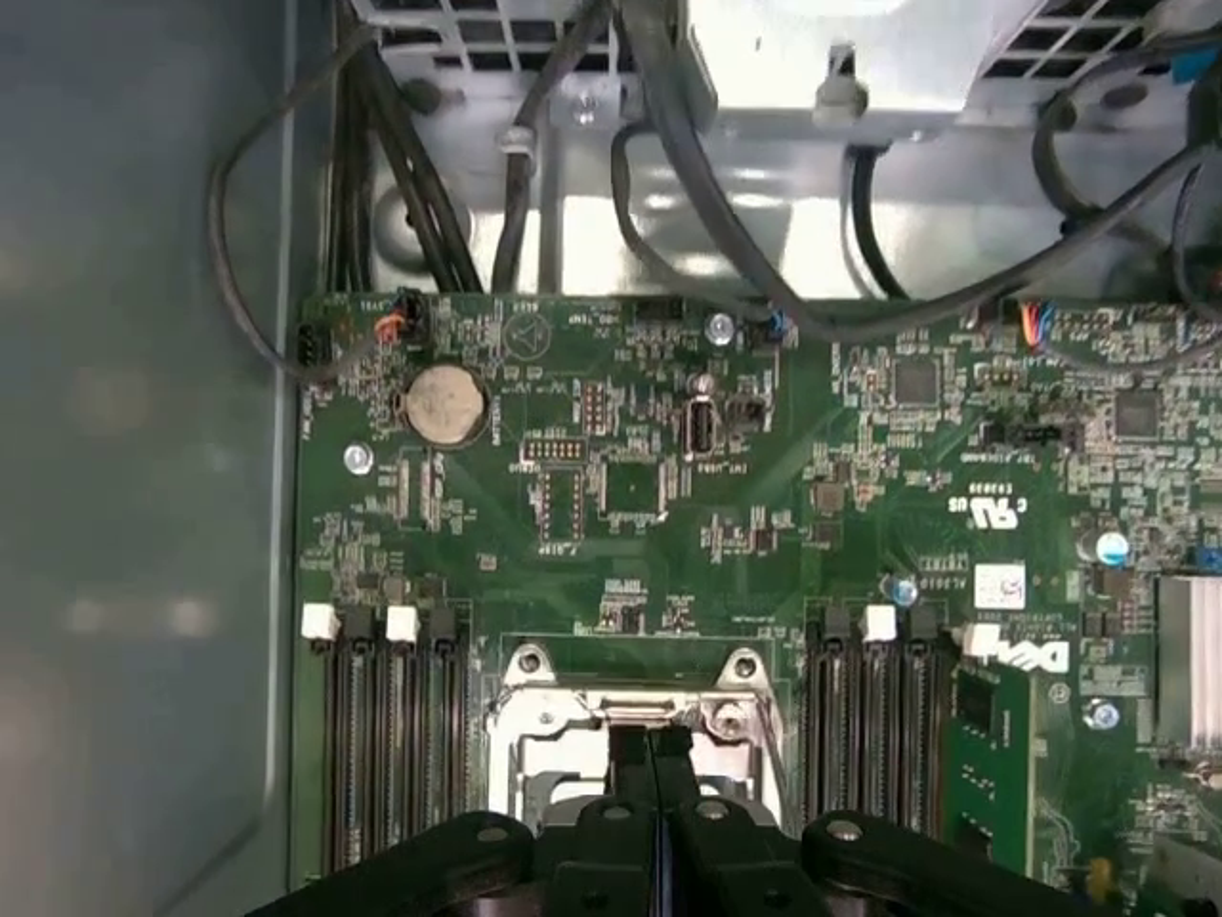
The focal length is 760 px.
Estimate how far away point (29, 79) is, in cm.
11.0
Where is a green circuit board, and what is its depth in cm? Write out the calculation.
Pixel: (617, 486)
Endpoints: (298, 585), (1155, 607)
Span in the image = √((1155 - 298)² + (607 - 585)²) = 857 px
Actual span ≈ 22.4 cm
Depth = focal length × actual span / span in the image = 760 × 22.4 / 857 = 19.9 cm
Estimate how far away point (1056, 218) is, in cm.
21.1
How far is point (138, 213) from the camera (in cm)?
13.6
